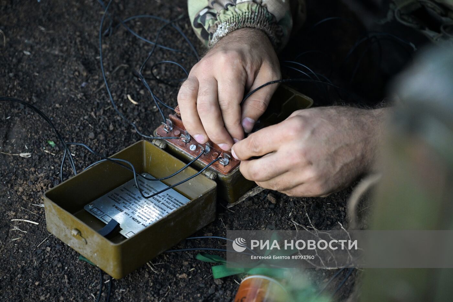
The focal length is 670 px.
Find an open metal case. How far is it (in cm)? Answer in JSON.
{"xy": [156, 165], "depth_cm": 78.3}
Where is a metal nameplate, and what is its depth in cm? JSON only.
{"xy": [136, 205], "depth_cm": 75.0}
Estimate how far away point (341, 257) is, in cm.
73.3
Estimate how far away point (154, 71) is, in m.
0.98
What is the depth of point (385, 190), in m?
0.51
